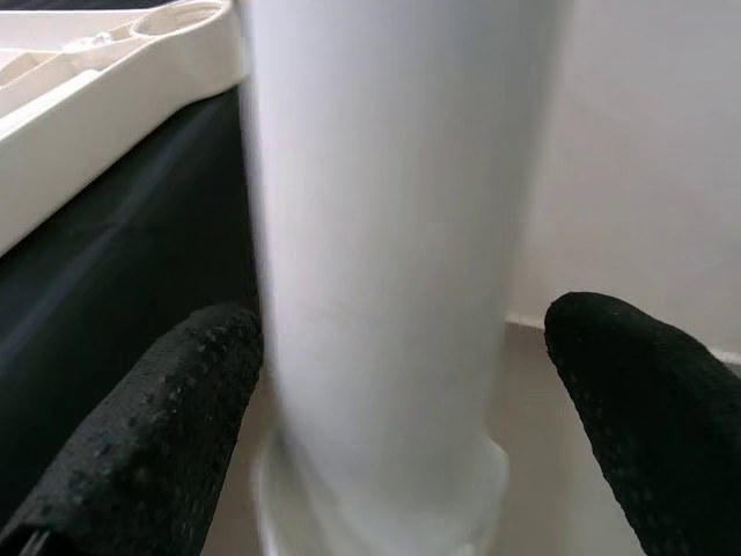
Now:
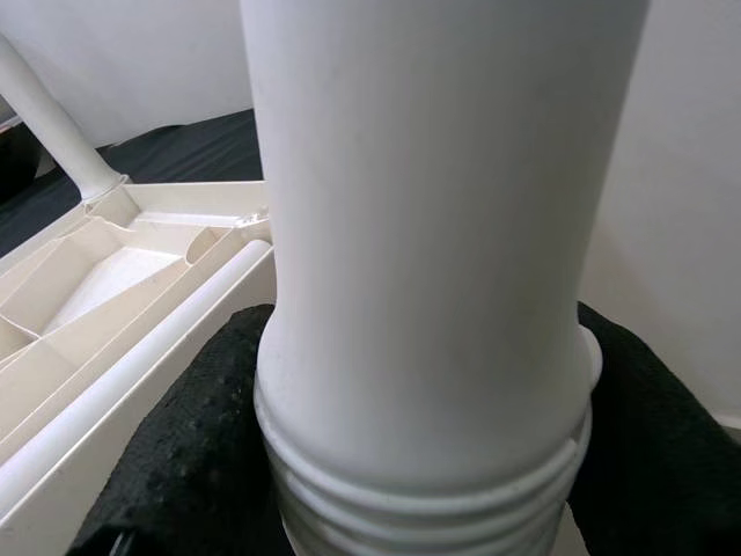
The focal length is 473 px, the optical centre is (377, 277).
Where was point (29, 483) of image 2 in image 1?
out of view
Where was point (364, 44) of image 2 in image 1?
out of view
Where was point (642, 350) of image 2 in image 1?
on the gripper
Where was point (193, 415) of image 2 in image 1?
on the gripper
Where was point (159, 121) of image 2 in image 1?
out of view
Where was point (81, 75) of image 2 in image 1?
out of view
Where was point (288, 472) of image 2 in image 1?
moved
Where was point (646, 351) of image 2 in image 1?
on the gripper
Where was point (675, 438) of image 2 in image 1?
on the gripper
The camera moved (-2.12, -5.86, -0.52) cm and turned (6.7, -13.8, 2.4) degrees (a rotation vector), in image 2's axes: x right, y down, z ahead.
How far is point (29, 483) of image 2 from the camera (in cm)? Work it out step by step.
In image 1: out of view, so can't triangulate
Depth by eye ≈ 17.4 cm
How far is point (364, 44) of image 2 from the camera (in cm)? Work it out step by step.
In image 1: out of view, so can't triangulate
Depth by eye ≈ 4.8 cm
